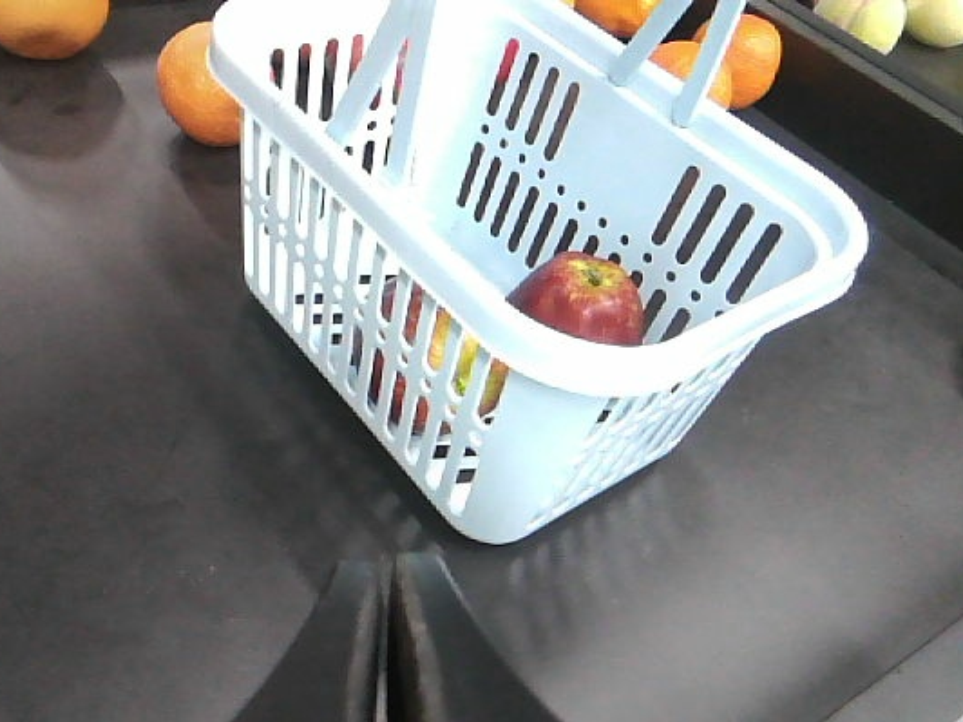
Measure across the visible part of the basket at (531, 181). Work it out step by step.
Actual size ~ 24.7 cm
Edge pixels: (279, 322), (709, 83)
Apparent size = sqrt((709 - 279)**2 + (322 - 83)**2) = 492 px
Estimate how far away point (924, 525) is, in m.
0.50
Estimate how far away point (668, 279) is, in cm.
48.7
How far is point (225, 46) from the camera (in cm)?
40.9
